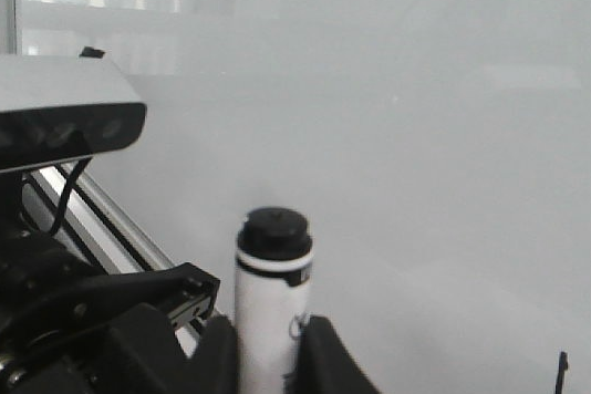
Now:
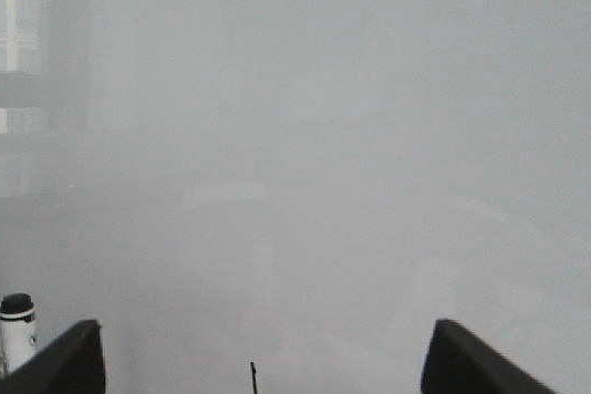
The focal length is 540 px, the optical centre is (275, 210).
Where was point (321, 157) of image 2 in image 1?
out of view
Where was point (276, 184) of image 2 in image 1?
out of view
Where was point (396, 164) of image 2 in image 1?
out of view
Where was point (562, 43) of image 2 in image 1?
out of view
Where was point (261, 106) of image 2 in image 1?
out of view
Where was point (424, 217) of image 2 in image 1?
out of view
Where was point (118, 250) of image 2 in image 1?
[341, 152]
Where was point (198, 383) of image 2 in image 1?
[436, 350]
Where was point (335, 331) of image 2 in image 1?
out of view
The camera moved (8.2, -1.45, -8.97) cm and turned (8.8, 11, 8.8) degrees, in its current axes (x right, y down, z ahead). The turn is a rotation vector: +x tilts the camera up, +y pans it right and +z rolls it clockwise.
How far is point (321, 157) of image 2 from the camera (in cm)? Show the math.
Same point in image 1: out of view, so can't triangulate
Estimated depth ≈ 25.2 cm
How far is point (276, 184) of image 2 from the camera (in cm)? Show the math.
Same point in image 1: out of view, so can't triangulate
Estimated depth ≈ 27.0 cm
